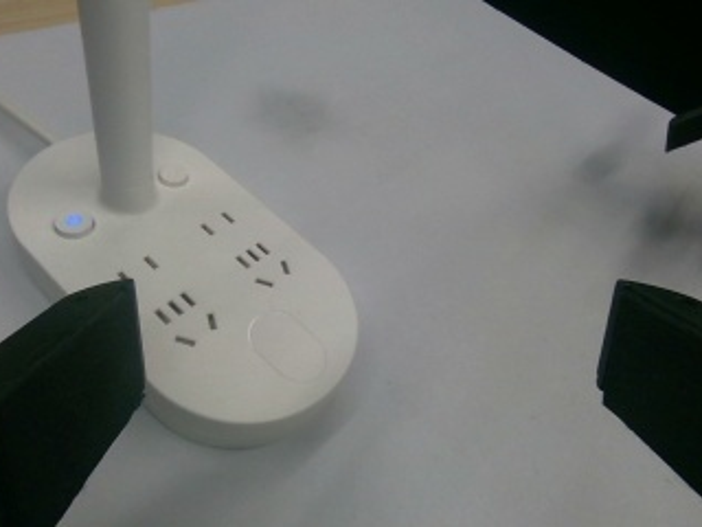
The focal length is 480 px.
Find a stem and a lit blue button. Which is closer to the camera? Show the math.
Stem: at (117, 99), depth ≈ 17.2 cm
Lit blue button: at (73, 225), depth ≈ 20.2 cm
Depths: 17.2 < 20.2
Closer to the camera: stem
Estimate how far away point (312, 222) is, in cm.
28.3
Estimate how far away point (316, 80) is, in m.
0.377
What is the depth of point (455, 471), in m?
0.214
